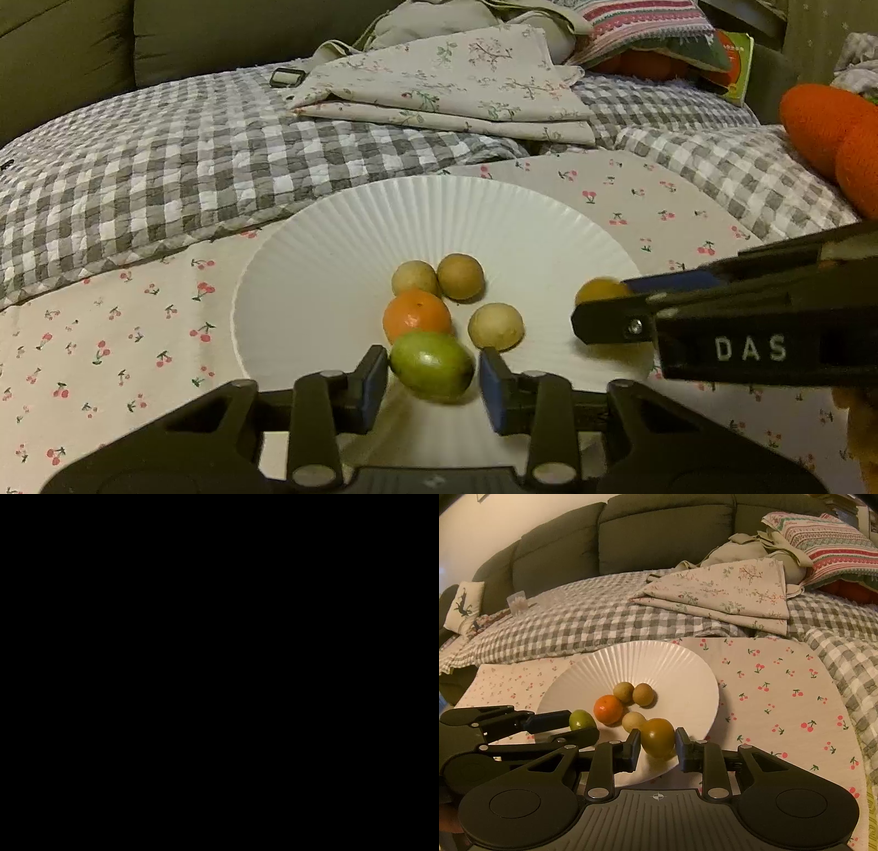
For the log: distance between the olive-yellow fruit seen at (657, 736) and the white plate seen at (685, 669)? No need to be exact. -> They're about 13 centimetres apart.
Give me the range from the camera to the olive-yellow fruit seen at (657, 736). No need to be exact. -> The olive-yellow fruit seen at (657, 736) sits about 13 centimetres away.
How distant is pixel (714, 637) from pixel (639, 530)? No need to be exact. -> They're about 68 centimetres apart.
